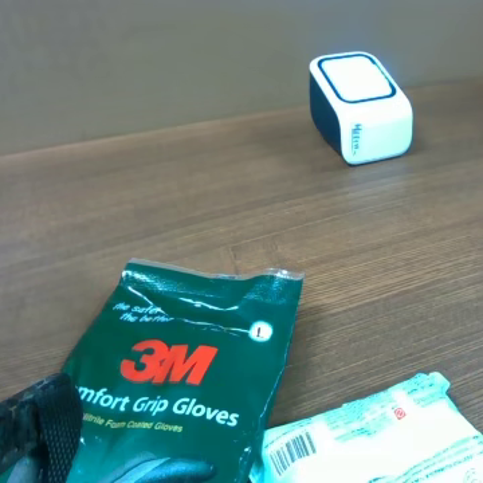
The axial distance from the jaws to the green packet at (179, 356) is 13.6 centimetres.
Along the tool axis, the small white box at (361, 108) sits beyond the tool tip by 40.6 centimetres.
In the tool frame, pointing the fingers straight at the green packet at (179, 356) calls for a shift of 7.8 centimetres to the left and 10.6 centimetres down.
